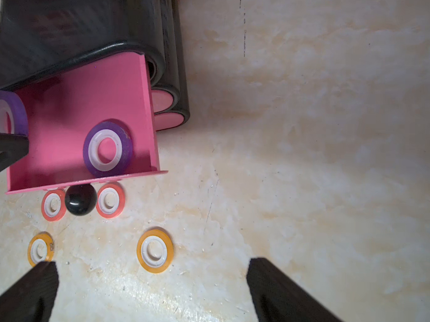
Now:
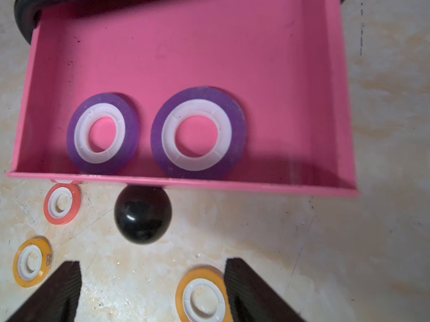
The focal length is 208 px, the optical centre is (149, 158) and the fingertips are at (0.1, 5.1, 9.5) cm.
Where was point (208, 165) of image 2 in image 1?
[112, 166]
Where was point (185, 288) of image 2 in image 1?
[142, 244]
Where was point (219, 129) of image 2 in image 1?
[116, 144]
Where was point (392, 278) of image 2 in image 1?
[263, 210]
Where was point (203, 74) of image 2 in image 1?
[106, 113]
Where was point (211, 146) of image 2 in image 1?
[114, 154]
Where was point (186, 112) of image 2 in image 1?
[100, 137]
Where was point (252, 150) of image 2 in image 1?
[136, 153]
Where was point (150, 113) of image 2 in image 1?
[83, 141]
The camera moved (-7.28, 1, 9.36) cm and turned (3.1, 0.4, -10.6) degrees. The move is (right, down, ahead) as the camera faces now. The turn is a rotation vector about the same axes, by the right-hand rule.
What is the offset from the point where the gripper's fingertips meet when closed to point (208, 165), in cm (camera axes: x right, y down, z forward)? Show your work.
Match in image 1: (112, 166)
Lens distortion: small
Without the rotation = (112, 166) rotated by (-3.1, -0.4, 10.6) degrees = (109, 170)
Shift in x = 109 - 208 = -99 px
Pixels from centre = 109 - 149 = -40 px
Depth = (focal length * move right - pixels from centre * move ahead) / shift = (208 * (-7.28) - (-40) * 9.36) / (-99) = (-1514.24 - (-374.4)) / (-99) = -1139.84 / (-99) = 11.5 cm
Right of the camera = (x - centre x) * depth / focal length = (208 - 149) * 11.5 / 208 = 3.3 cm
Down from the camera = (y - centre y) * depth / focal length = (165 - 158) * 11.5 / 208 = 0.4 cm
From the fingertips = (right, down, depth) - fingertips = (3.3, 0.4, 11.5) - (0.1, 5.1, 9.5) = (3.2, -4.7, 2.0) cm
Between the fingers? no
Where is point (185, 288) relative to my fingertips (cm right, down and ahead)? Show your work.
Match in image 1: (142, 244)
Lens distortion: small
Without the rotation = (142, 244) rotated by (-3.1, -0.4, 10.6) degrees = (123, 254)
Shift in x = 123 - 185 = -62 px
Pixels from centre = 123 - 149 = -26 px
Depth = (focal length * move right - pixels from centre * move ahead) / shift = (208 * (-7.28) - (-26) * 9.36) / (-62) = (-1514.24 - (-243.36)) / (-62) = -1270.88 / (-62) = 20.5 cm
Right of the camera ≈ 3.6 cm
Down from the camera ≈ 12.0 cm
From the fingertips = (right, down, depth) - fingertips = (3.6, 12.0, 20.5) - (0.1, 5.1, 9.5) = (3.5, 6.9, 11.0) cm
Between the fingers? no
